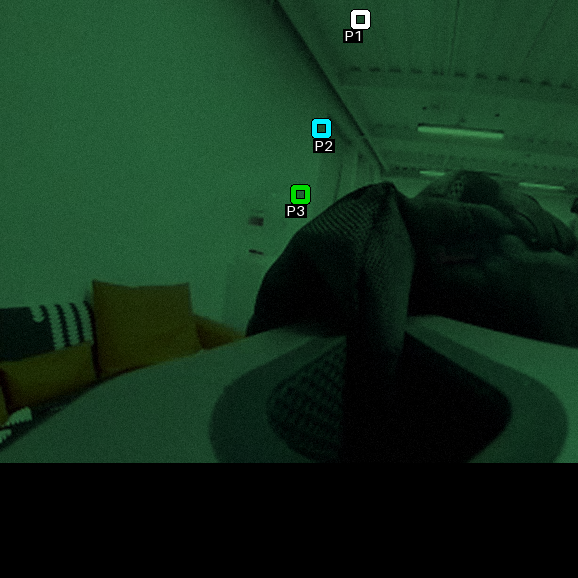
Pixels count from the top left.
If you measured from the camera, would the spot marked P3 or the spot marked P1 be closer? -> The spot marked P1.
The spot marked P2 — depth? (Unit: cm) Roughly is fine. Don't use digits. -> Three hundred twenty-seven centimetres.
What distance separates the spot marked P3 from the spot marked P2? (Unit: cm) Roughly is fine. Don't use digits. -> Eighty-nine centimetres.
